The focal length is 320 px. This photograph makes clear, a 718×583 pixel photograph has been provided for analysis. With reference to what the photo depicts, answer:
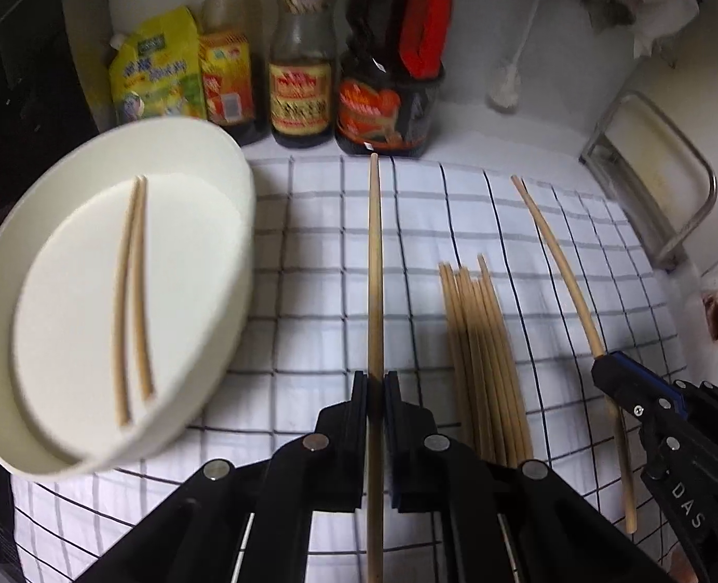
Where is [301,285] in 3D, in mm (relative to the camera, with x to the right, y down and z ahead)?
(-41, -5, 229)

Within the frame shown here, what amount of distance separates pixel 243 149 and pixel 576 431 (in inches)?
16.37

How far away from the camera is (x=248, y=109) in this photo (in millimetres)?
272

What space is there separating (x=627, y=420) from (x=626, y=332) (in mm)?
90

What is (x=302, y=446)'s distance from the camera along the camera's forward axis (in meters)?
0.075

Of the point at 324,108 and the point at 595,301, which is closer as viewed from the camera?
the point at 595,301

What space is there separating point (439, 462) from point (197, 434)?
0.164 m

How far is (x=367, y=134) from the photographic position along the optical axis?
0.278 meters

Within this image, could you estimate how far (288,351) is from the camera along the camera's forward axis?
20.3 cm

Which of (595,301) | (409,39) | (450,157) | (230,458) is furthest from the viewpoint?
(450,157)

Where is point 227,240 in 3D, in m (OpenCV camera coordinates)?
(-0.095, -0.037, 0.215)

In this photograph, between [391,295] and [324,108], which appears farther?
[324,108]

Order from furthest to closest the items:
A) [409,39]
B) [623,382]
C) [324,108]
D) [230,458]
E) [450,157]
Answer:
[450,157] → [324,108] → [409,39] → [230,458] → [623,382]

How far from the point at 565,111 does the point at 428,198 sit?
29.7cm

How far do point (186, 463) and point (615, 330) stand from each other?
1.217 feet

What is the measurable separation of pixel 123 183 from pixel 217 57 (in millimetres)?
150

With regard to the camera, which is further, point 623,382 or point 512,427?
point 512,427

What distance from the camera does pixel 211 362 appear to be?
0.140 m

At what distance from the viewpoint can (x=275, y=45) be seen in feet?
0.729

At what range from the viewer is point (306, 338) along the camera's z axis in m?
0.208

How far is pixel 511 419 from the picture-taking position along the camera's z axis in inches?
7.31

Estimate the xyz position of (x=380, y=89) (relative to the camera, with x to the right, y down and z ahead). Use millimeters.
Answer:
(17, -174, 234)

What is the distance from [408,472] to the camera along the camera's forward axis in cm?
7.0
